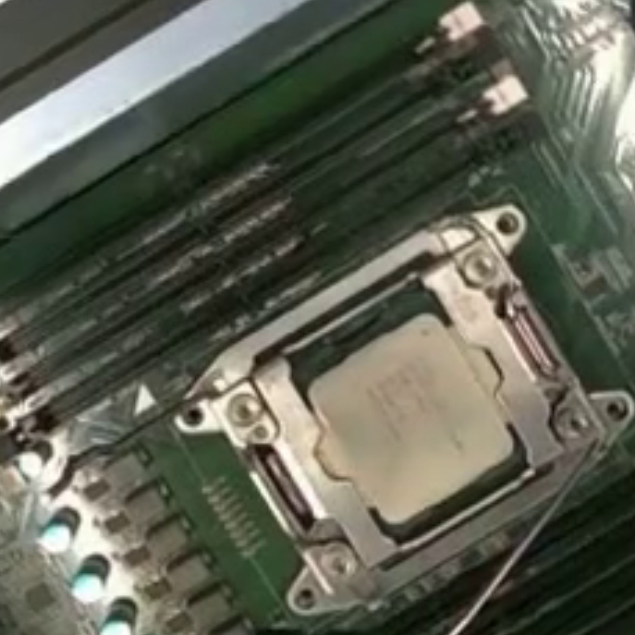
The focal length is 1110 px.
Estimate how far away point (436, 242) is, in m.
0.28
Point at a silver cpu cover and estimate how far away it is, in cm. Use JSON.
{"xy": [403, 411], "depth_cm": 27.5}
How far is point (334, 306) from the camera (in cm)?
28.0
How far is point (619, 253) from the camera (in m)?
0.28
